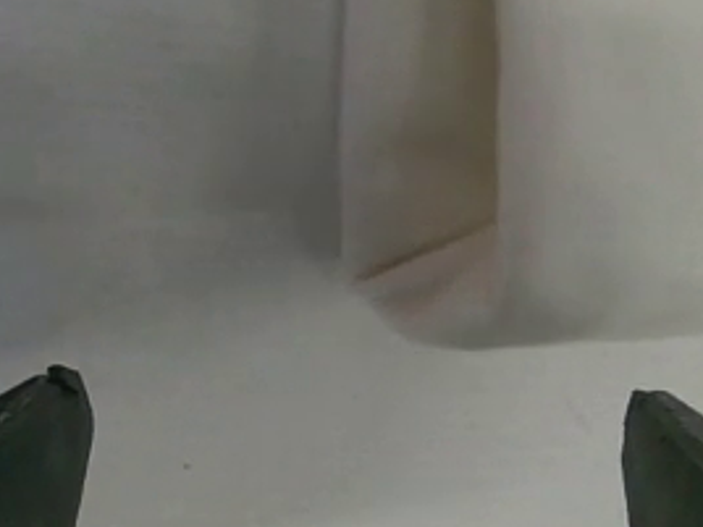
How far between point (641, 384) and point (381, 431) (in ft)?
0.183

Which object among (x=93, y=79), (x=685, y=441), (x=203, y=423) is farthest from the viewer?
(x=203, y=423)

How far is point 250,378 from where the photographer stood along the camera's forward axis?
7.25 inches

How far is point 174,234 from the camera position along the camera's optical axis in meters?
0.166

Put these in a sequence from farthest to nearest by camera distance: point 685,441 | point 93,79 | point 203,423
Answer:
1. point 203,423
2. point 93,79
3. point 685,441

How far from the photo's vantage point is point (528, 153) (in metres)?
0.160

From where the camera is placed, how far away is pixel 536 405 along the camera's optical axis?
21.2 centimetres

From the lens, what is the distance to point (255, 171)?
0.166 m

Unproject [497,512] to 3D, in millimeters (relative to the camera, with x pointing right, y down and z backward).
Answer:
(29, 49, -224)

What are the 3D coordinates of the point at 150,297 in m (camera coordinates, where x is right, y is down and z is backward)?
(-0.030, 0.005, -0.170)

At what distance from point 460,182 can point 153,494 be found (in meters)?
0.072

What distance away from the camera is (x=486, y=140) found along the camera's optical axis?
0.572 ft

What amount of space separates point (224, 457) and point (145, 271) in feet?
0.131

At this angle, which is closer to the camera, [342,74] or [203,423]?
[342,74]

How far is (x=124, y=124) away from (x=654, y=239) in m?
0.078

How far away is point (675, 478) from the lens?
12.1 centimetres

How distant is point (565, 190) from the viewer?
0.528 ft

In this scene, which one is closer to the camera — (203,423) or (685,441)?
(685,441)

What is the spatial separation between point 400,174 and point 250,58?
3.1 centimetres

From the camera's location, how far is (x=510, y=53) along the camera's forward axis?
15.7cm

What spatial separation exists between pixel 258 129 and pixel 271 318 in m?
0.033

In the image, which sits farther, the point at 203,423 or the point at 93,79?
the point at 203,423

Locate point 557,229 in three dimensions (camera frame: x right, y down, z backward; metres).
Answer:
(0.030, -0.005, -0.162)
